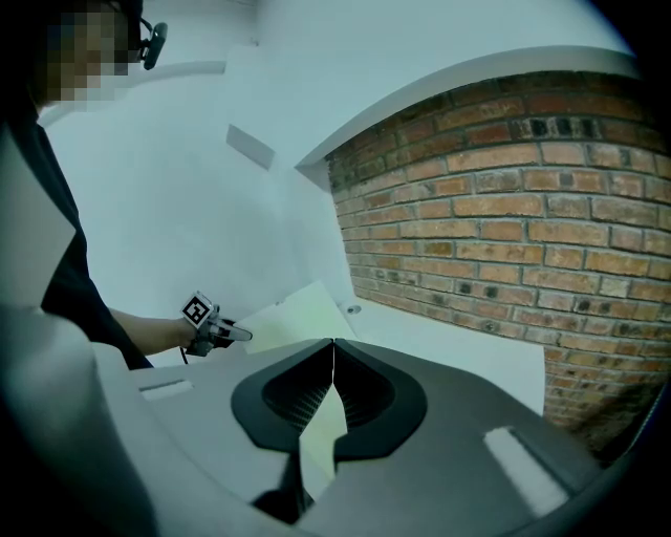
the spot at pixel <246, 323> distance to camera	16.1 in.
the spot at pixel <423, 325> distance to camera	19.8 in.
the spot at pixel <423, 325> distance from the spot at pixel <370, 349>	21.0 in.
deeper object, the spot at pixel <226, 185> vs the spot at pixel <450, 222>	The spot at pixel <226, 185>.
the spot at pixel <451, 339> camera distance	15.9 in.
the spot at pixel <450, 222> → the spot at pixel <267, 297> length	30.8 in.
